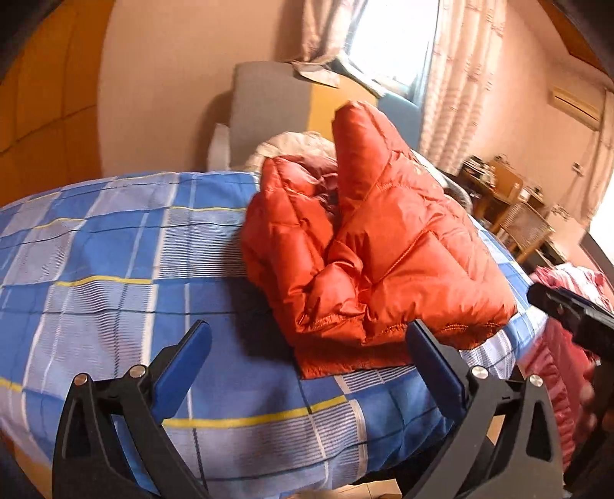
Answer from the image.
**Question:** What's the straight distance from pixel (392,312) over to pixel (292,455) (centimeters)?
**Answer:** Roughly 14 centimeters.

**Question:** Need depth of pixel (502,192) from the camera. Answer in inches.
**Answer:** Roughly 60 inches.

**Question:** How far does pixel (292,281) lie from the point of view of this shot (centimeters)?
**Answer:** Roughly 16 centimeters.

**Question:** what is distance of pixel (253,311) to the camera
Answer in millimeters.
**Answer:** Roughly 236 millimeters.

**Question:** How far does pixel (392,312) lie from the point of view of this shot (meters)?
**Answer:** Roughly 0.16 meters.

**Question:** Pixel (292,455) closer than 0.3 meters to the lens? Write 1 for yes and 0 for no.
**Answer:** 1

